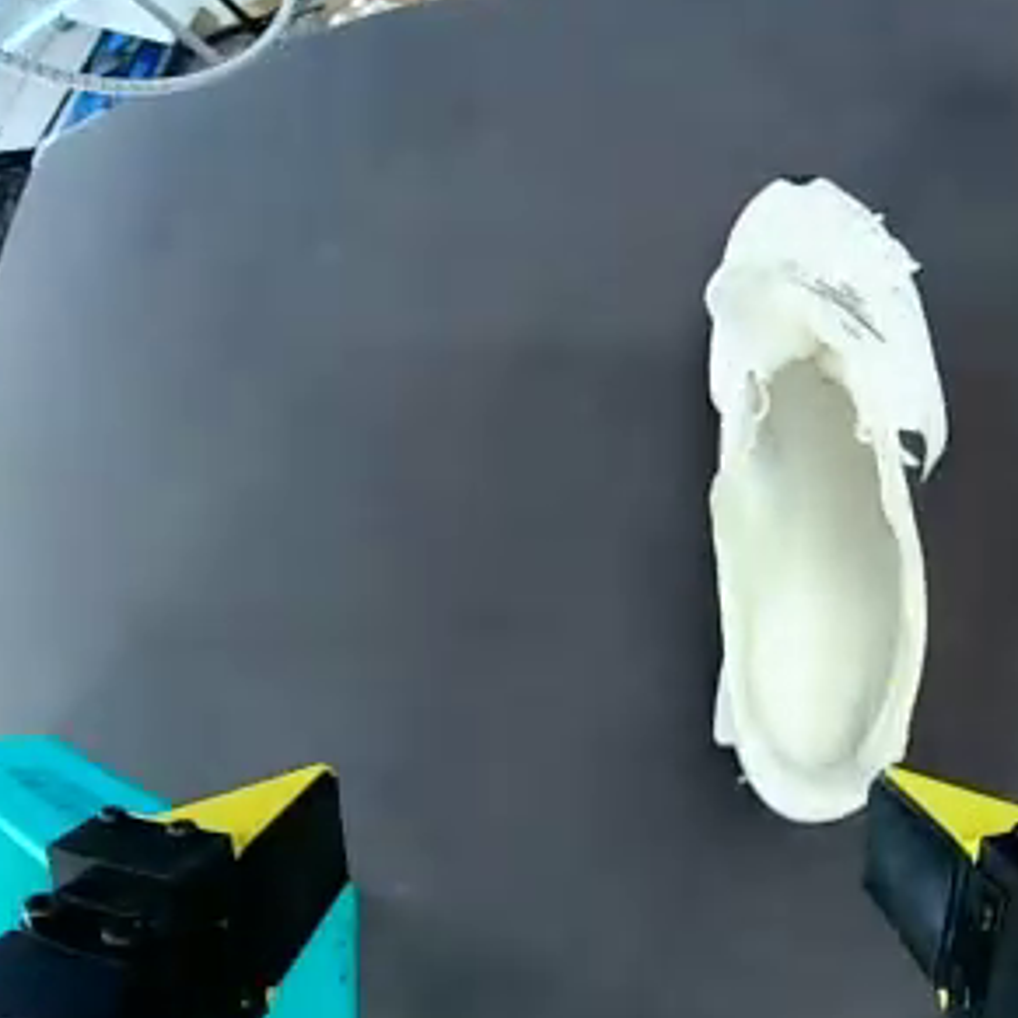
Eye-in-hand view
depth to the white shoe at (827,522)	0.270 m
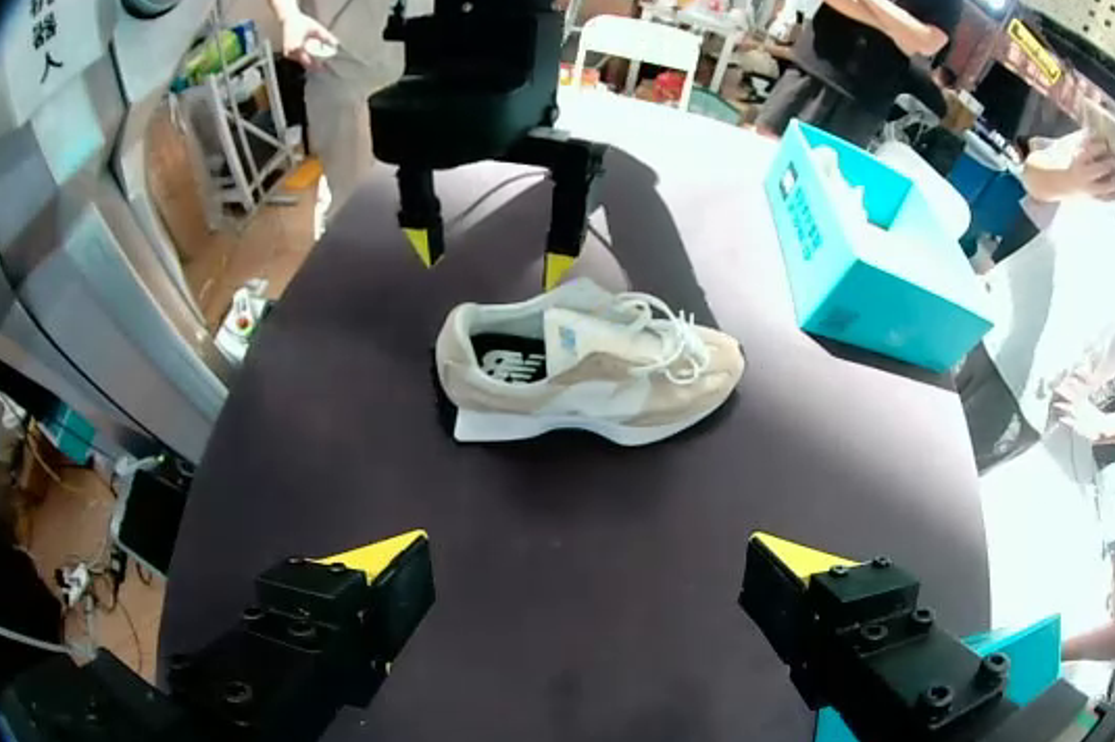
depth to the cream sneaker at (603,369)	0.322 m
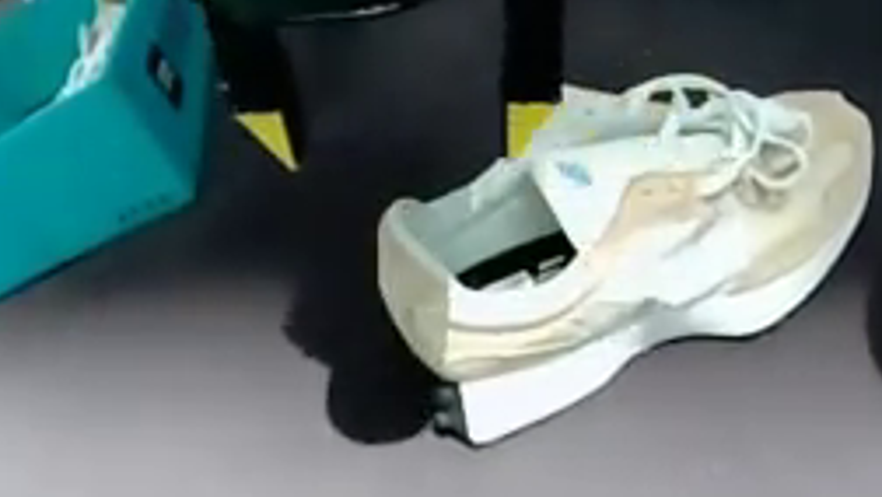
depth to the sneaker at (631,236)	0.300 m
